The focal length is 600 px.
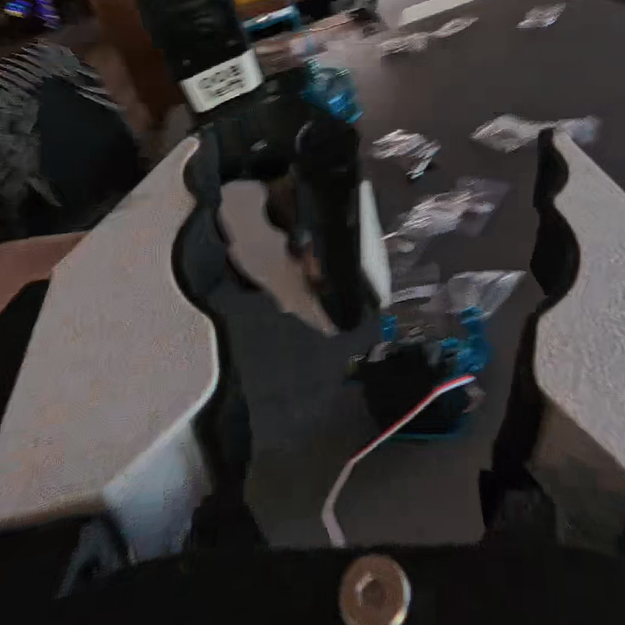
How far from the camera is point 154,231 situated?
10.2 cm

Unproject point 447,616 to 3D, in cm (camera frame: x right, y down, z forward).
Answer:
(1.2, 2.4, 5.5)

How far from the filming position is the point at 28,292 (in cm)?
9.4

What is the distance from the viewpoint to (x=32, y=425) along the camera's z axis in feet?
0.253

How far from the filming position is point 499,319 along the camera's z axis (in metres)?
0.346

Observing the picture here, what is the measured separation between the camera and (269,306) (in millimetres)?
431

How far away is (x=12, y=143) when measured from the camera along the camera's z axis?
179.5 centimetres

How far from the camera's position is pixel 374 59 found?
0.707 meters

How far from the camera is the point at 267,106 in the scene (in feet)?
1.045

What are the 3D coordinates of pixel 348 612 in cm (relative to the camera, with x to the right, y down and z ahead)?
(0.4, 2.4, 5.7)

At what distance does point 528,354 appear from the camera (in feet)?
0.252
